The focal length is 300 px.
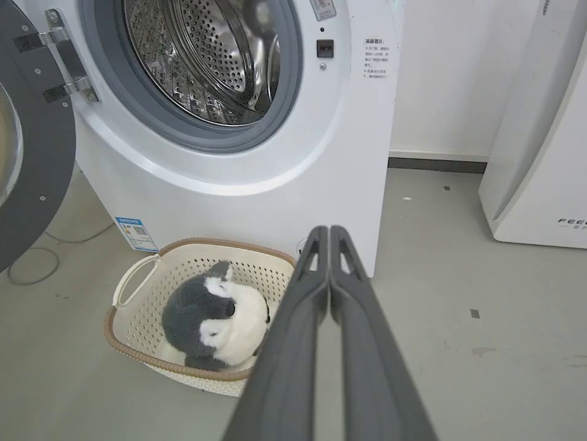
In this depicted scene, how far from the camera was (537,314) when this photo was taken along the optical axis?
576mm

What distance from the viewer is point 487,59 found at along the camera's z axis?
29.23 inches

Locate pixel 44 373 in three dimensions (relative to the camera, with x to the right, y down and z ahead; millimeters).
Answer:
(-486, 298, 615)

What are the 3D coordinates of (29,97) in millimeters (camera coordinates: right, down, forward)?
(-381, -178, 455)

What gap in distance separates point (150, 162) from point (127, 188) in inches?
3.70

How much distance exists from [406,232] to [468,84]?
454 mm

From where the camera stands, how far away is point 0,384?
23.79 inches

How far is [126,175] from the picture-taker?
0.631 meters

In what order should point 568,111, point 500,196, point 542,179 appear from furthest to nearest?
point 500,196 → point 542,179 → point 568,111

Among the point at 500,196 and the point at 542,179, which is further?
the point at 500,196

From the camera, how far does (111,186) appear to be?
665 mm

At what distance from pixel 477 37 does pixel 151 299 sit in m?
0.978

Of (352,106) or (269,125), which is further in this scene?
(269,125)

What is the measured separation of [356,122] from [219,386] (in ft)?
1.468

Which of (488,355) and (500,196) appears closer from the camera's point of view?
(488,355)

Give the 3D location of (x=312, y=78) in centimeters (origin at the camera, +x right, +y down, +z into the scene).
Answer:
(2.7, -20.3, 42.7)

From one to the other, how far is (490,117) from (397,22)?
2.243ft

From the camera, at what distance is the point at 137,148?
0.598 m

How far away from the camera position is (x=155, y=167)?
0.610 meters

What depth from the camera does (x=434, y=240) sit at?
76.6 centimetres

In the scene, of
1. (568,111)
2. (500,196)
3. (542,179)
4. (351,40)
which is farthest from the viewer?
(500,196)

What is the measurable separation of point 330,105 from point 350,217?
20.5 cm

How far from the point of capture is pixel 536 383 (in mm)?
483
